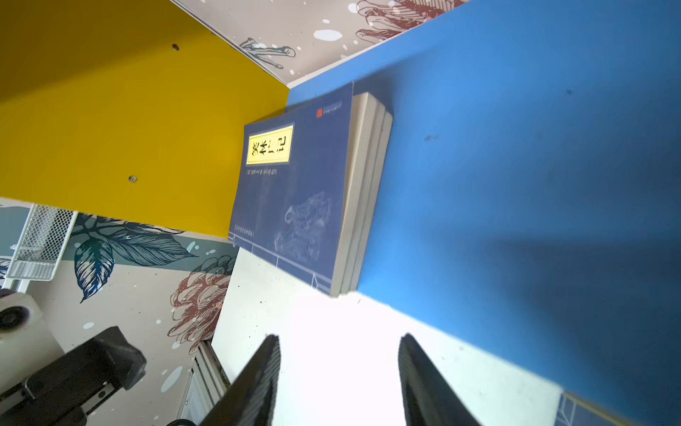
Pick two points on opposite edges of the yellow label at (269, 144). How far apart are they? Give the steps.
Physical size ≈ 3.2 cm
Edge pixels: (268, 131), (271, 163)
Size in pixels = √((271 - 268)² + (163 - 131)²) = 32 px
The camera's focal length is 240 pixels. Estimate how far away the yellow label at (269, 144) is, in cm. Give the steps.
Depth = focal length · physical size / size in pixels = 240 · 3.2 / 32 = 24.0 cm
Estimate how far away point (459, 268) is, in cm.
13.0
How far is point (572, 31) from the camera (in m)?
0.12
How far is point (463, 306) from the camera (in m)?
0.12
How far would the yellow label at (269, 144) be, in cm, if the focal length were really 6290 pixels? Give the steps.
Depth = focal length · physical size / size in pixels = 6290 · 3.2 / 32 = 629.0 cm
